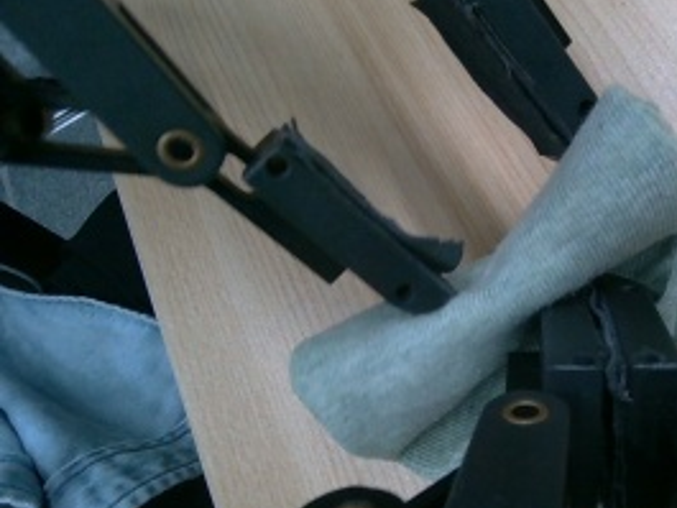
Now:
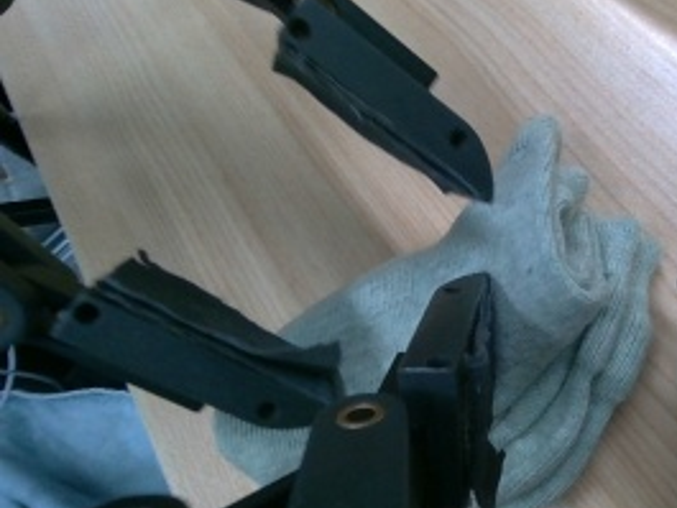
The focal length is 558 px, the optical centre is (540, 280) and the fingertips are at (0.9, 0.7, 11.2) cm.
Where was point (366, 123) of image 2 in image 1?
[509, 80]
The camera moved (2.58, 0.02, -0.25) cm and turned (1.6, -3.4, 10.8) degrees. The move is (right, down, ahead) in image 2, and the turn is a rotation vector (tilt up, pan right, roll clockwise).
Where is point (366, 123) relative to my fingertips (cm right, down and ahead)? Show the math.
In image 1: (509, 80)
Lens distortion: small
Corrected for the turn = (509, 80) rotated by (-1.6, 3.4, -10.8) degrees = (507, 104)
Parallax in x = 507 - 366 = 141 px
Pixels from centre = 507 - 540 = -33 px
Depth = (focal length · move right - pixels from centre · move ahead) / parallax = (558 · 2.58 - (-33) · (-0.25)) / 141 = (1439.64 - 8.25) / 141 = 1431.39 / 141 = 10.2 cm
Right of the camera = (x - centre x) · depth / focal length = (366 - 540) · 10.2 / 558 = -3.2 cm
Down from the camera = (y - centre y) · depth / focal length = (123 - 280) · 10.2 / 558 = -2.9 cm
Offset = (right, down, depth) - fingertips = (-3.2, -2.9, 10.2) - (0.9, 0.7, 11.2) = (-4.1, -3.6, -1.0) cm
Would the fingertips close on that exact spot? no
